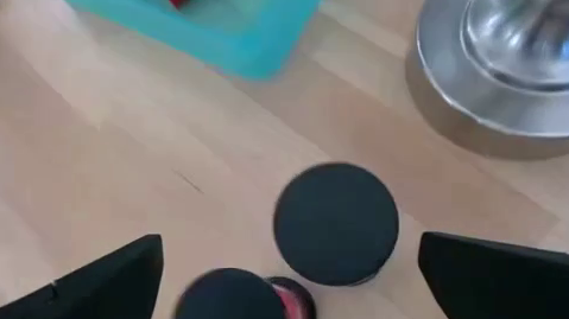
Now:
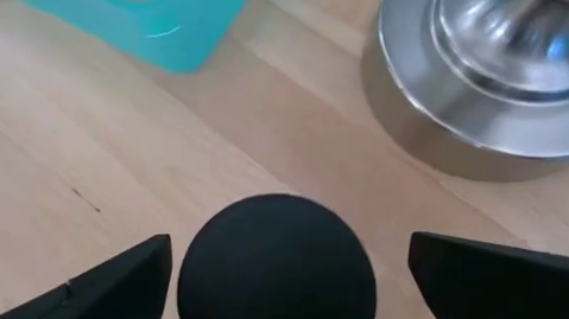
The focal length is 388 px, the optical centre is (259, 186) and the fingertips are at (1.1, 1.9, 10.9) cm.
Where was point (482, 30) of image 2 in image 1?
[500, 38]
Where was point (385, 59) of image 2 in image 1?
[422, 63]
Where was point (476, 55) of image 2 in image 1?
[498, 58]
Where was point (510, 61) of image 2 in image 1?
[526, 61]
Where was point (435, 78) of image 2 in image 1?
[464, 78]
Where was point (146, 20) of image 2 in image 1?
[233, 44]
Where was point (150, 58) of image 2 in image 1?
[235, 71]
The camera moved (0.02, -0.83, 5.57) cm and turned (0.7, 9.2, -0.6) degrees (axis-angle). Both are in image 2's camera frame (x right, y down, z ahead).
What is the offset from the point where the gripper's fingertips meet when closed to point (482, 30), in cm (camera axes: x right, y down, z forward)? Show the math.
In image 1: (500, 38)
Lens distortion: small
Corrected for the turn = (500, 38) rotated by (-0.7, -9.2, 0.6) degrees = (421, 57)
Disparity in x = 421 - 482 = -61 px
Pixels from centre = 421 - 259 = 162 px
Depth = (focal length · move right - pixels from centre · move ahead) / disparity = (388 · 0.02 - 162 · 5.57) / (-61) = (7.76 - 902.34) / (-61) = -894.58 / (-61) = 14.7 cm
Right of the camera ≈ 8.6 cm
Down from the camera ≈ -6.0 cm
Offset = (right, down, depth) - fingertips = (8.6, -6.0, 14.7) - (1.1, 1.9, 10.9) = (7.5, -7.9, 3.8) cm
Between the fingers? no
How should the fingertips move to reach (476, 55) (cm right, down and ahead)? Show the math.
In image 1: (498, 58)
Lens distortion: small
Corrected for the turn = (498, 58) rotated by (-0.7, -9.2, 0.6) degrees = (420, 75)
Disparity in x = 420 - 476 = -56 px
Pixels from centre = 420 - 259 = 161 px
Depth = (focal length · move right - pixels from centre · move ahead) / disparity = (388 · 0.02 - 161 · 5.57) / (-56) = (7.76 - 896.77) / (-56) = -889.01 / (-56) = 15.9 cm
Right of the camera = (x - centre x) · depth / focal length = (476 - 259) · 15.9 / 388 = 8.9 cm
Down from the camera = (y - centre y) · depth / focal length = (55 - 186) · 15.9 / 388 = -5.4 cm
Offset = (right, down, depth) - fingertips = (8.9, -5.4, 15.9) - (1.1, 1.9, 10.9) = (7.8, -7.3, 5.0) cm
Between the fingers? no
